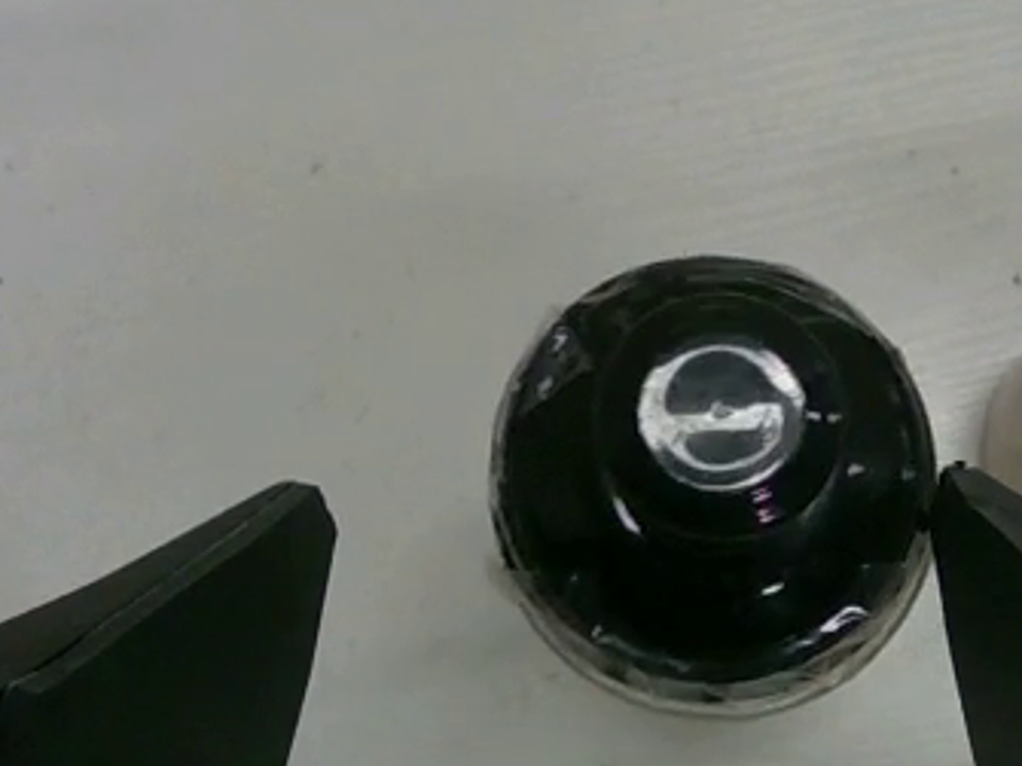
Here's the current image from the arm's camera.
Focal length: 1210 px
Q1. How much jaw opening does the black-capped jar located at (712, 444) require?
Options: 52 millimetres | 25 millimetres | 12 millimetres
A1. 52 millimetres

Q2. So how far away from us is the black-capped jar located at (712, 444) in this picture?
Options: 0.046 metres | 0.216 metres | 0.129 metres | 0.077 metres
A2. 0.129 metres

